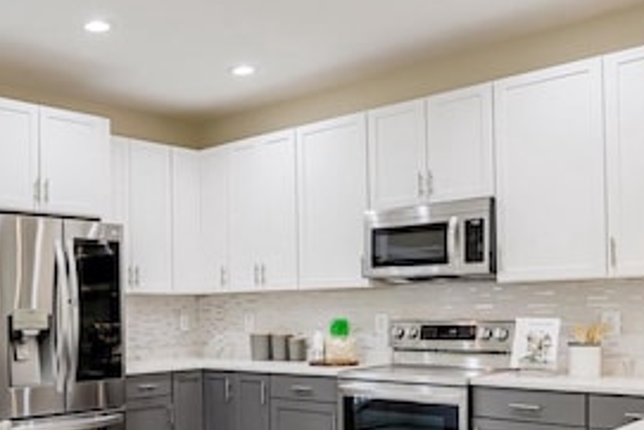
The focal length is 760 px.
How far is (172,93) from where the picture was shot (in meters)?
5.12

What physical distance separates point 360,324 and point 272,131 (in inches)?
59.3

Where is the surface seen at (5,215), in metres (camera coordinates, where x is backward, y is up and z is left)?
(-3.84, 0.02, 1.68)

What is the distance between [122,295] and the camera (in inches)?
171

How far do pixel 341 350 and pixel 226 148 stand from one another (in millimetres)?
1640

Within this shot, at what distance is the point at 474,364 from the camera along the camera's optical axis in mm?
4436

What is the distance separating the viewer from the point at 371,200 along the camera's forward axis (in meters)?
4.68

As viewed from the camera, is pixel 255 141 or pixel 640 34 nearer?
pixel 640 34

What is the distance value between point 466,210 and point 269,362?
5.26 ft

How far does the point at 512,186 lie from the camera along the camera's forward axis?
4242mm

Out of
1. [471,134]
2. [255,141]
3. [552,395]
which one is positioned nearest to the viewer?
[552,395]

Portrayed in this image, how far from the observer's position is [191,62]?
14.8 ft

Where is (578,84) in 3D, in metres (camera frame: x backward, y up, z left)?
(-4.13, 0.59, -1.17)

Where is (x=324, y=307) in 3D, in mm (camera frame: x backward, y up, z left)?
(-5155, -625, -1)

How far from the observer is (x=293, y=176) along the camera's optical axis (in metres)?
5.01

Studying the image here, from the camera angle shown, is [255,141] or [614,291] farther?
[255,141]

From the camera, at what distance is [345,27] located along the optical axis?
417 cm

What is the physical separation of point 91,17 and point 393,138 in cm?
186

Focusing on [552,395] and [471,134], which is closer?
[552,395]

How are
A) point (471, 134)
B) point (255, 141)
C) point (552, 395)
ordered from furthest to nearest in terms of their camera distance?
point (255, 141) → point (471, 134) → point (552, 395)

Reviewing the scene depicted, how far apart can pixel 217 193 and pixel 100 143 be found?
1.09 meters

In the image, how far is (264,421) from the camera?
465 cm

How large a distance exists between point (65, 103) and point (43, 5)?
147 cm
